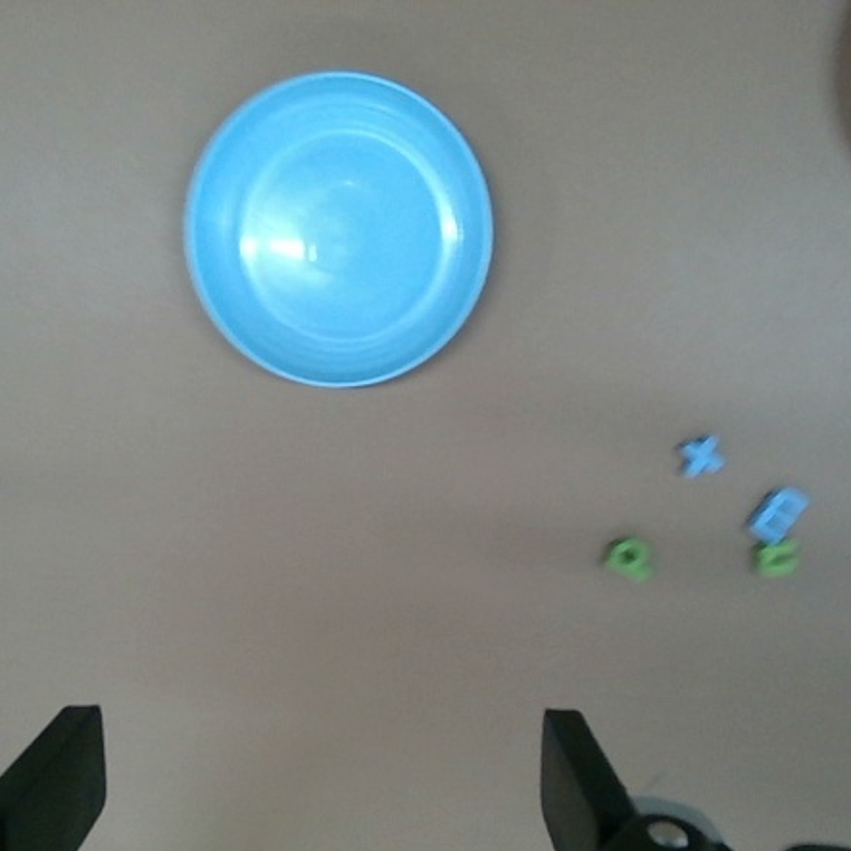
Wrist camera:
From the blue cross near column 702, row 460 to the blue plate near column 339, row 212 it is 310 millimetres.
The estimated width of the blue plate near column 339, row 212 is 201 millimetres.
